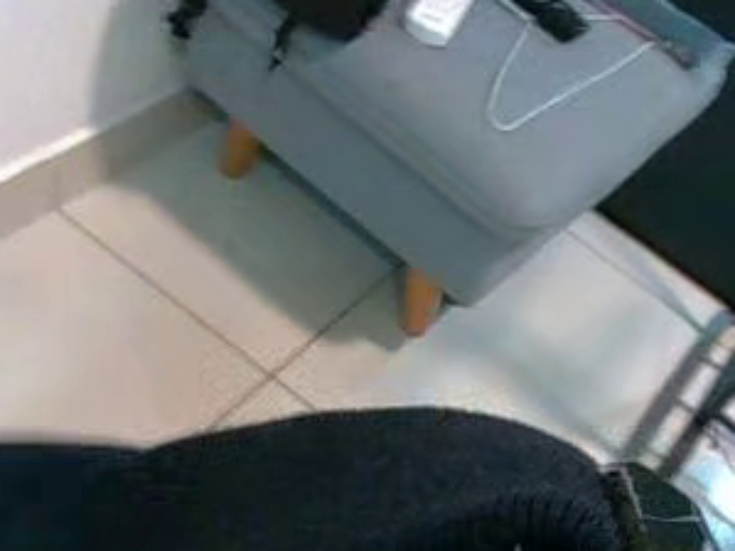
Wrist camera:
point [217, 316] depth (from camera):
116.2 cm
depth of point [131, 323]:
113.0 cm
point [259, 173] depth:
131.0 cm
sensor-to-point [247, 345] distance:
114.8 cm
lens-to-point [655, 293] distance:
139.2 cm
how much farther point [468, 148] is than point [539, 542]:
90.3 cm
